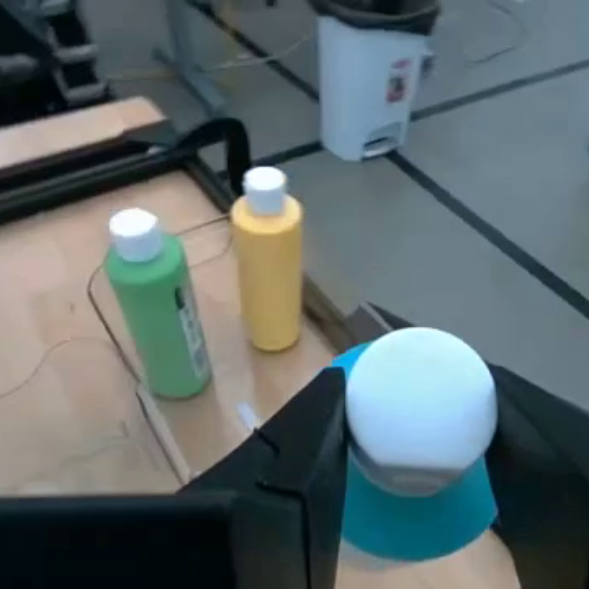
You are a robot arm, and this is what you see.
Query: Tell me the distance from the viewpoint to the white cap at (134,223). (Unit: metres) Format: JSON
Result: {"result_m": 0.320}
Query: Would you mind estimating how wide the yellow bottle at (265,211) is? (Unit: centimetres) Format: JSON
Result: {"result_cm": 4.6}
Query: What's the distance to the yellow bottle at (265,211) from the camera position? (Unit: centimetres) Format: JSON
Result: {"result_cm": 36.4}
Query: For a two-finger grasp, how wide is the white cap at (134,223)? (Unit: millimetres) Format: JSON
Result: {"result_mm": 27}
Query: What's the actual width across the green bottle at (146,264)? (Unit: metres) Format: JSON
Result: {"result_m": 0.046}
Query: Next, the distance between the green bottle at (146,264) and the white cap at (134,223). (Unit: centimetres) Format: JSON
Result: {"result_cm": 2.6}
